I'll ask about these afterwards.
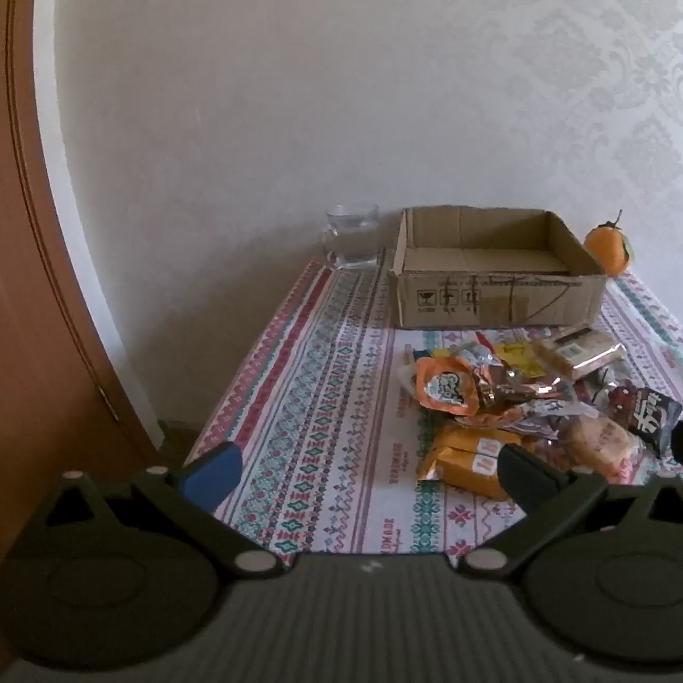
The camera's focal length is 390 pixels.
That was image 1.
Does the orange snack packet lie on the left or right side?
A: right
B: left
A: right

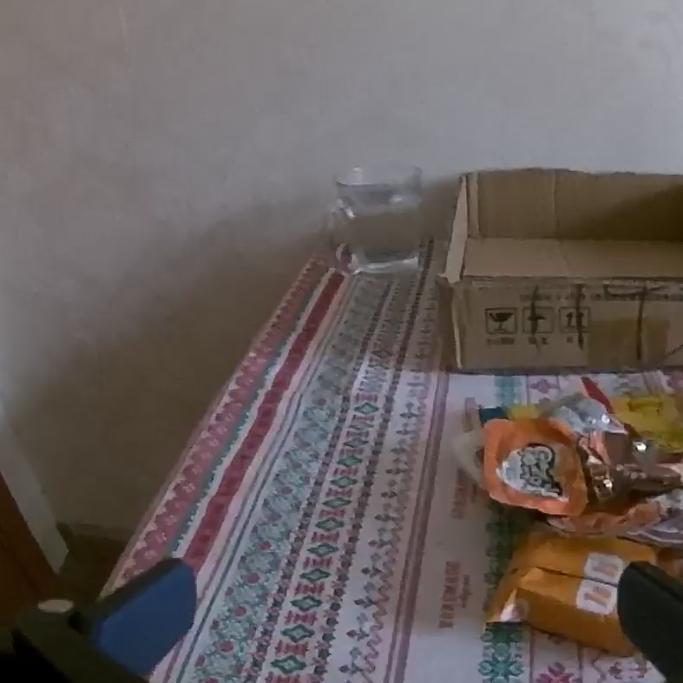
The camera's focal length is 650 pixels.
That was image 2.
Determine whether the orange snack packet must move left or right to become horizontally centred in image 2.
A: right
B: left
B: left

